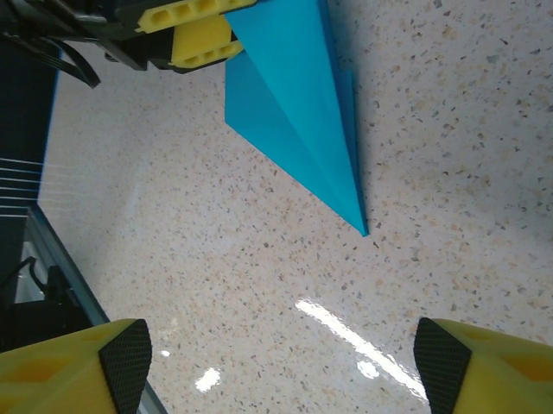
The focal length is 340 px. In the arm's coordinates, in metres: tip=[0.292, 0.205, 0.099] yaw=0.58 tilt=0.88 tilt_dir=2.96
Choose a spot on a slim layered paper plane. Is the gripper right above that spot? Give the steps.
Slim layered paper plane: at (290, 105)
Going straight down, the gripper lands at: (408, 295)
Error right in the picture ≈ -0.052 m
Error up in the picture ≈ 0.102 m
Picture right, in the arm's axes = (cos(yaw), sin(yaw)) = (cos(0.58), sin(0.58)) = (0.836, 0.548)
Picture up, in the arm's axes = (-sin(yaw), cos(yaw)) = (-0.548, 0.836)
Move = error right × picture right + error up × picture up = -0.052 × (0.836, 0.548) + 0.102 × (-0.548, 0.836) = (-0.099, 0.057) m
New position = tip + move = (0.292, 0.205) + (-0.099, 0.057) = (0.193, 0.262) m
Length of the move = √((-0.099)² + 0.057²) = 0.114 m
Lined up (within 0.02 m)? 0.114 ≥ 0.02, so no
